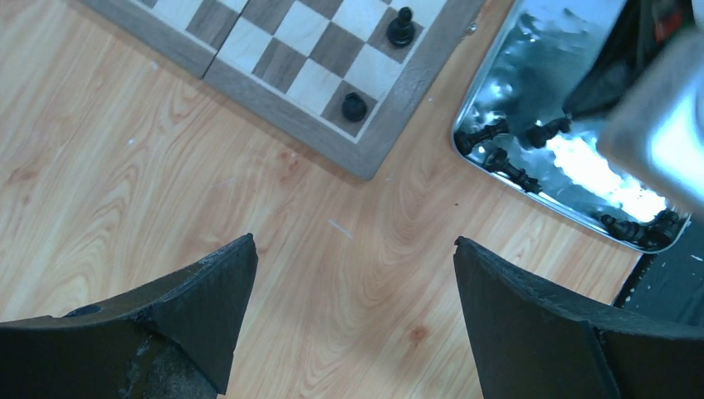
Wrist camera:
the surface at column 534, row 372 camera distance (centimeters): 8.3
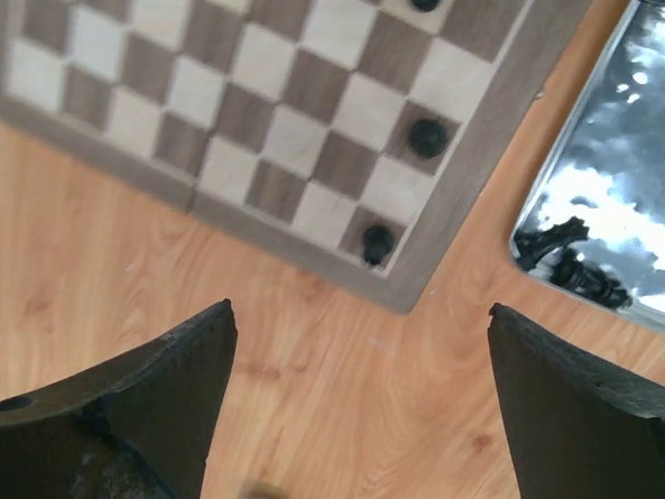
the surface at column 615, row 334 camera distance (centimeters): 28.7
